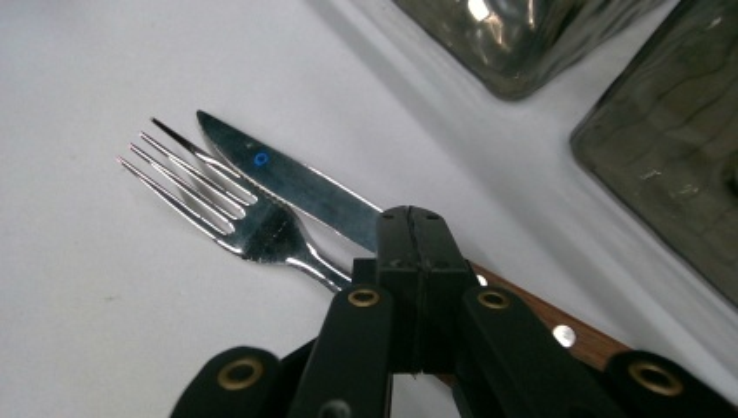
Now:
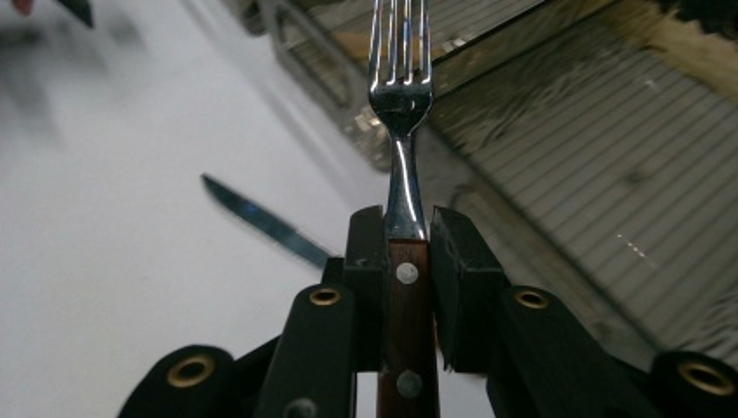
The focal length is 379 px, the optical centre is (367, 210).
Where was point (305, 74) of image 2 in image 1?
out of view
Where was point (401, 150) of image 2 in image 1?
moved
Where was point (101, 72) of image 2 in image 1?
out of view
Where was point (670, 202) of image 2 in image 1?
out of view
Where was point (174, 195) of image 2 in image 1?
[160, 148]
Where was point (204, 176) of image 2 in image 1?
[206, 114]
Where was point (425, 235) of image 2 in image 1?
on the gripper
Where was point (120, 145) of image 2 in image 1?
[70, 69]
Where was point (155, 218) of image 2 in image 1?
[132, 187]
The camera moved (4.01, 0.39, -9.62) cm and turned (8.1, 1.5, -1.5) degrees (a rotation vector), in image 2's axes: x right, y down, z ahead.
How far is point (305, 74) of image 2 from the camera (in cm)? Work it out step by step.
Match in image 1: out of view, so can't triangulate
Depth by eye ≈ 26.3 cm
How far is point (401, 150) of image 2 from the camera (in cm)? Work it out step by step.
Match in image 1: it moved, so can't triangulate
Depth by eye ≈ 10.4 cm
